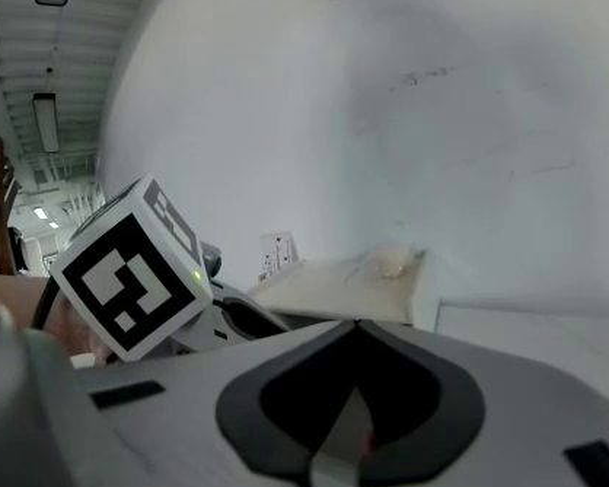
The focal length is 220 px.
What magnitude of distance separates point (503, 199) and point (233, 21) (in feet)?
2.086

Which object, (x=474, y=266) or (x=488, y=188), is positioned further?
(x=474, y=266)

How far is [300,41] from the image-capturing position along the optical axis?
11.10 inches

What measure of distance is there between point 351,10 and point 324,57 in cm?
8.6

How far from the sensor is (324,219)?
0.360 m

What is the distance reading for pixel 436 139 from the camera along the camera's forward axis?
0.217 metres

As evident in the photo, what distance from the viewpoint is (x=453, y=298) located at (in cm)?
26.5

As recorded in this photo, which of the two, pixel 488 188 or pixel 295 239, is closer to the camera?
pixel 488 188

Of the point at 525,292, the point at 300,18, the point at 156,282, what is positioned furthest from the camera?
the point at 300,18

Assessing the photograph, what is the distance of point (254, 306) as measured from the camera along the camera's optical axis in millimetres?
216

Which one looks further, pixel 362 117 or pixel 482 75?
pixel 362 117

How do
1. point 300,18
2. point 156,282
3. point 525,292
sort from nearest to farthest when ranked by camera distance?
point 156,282, point 525,292, point 300,18

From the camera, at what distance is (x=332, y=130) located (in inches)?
11.79

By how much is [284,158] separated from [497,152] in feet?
1.068

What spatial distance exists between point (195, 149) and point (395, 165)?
53.1 cm

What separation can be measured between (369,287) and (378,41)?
1.083 feet

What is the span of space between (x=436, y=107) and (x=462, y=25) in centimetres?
11.7

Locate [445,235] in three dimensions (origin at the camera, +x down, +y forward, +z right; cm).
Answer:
(-0.6, 24.8, 18.0)

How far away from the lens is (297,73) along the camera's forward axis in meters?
0.305

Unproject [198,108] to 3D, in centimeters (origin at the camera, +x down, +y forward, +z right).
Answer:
(-33.6, 50.5, -29.1)

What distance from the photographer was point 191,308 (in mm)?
107

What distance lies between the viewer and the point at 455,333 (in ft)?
0.711

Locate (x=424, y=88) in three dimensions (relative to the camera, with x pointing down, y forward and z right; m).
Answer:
(-0.191, 0.202, 0.142)
